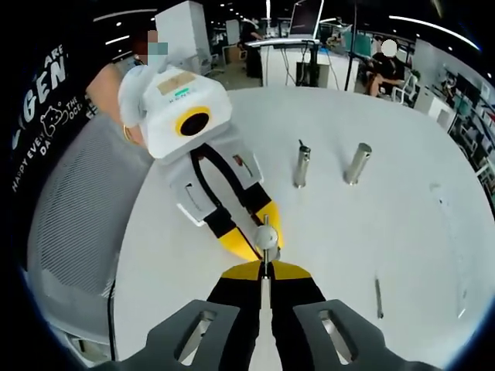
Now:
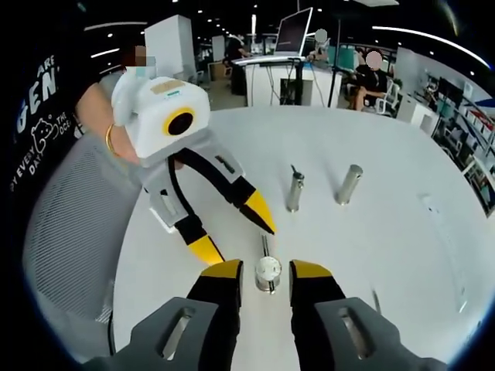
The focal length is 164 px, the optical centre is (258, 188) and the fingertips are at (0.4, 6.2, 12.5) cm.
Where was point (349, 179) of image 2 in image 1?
[358, 158]
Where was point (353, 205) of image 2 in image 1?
[362, 185]
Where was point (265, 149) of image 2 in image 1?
[276, 126]
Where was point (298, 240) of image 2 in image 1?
[302, 217]
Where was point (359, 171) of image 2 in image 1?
[367, 150]
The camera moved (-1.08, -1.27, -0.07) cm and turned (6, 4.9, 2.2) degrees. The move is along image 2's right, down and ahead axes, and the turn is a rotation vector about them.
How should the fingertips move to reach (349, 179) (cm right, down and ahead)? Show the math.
Same point in image 1: (358, 158)
Lens distortion: too large to triangulate
Depth by eye ~ 19.5 cm
Right of the camera ~ 12.2 cm
Down from the camera ~ -1.2 cm
Offset = (right, down, depth) - fingertips = (12.2, -1.2, 19.5) - (0.4, 6.2, 12.5) = (11.8, -7.4, 7.0) cm
Between the fingers? no
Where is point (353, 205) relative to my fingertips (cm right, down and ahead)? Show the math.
Same point in image 1: (362, 185)
Lens distortion: too large to triangulate
Depth by eye ~ 22.5 cm
Right of the camera ~ 14.9 cm
Down from the camera ~ 2.7 cm
Offset = (right, down, depth) - fingertips = (14.9, 2.7, 22.5) - (0.4, 6.2, 12.5) = (14.5, -3.5, 10.0) cm
Between the fingers? no
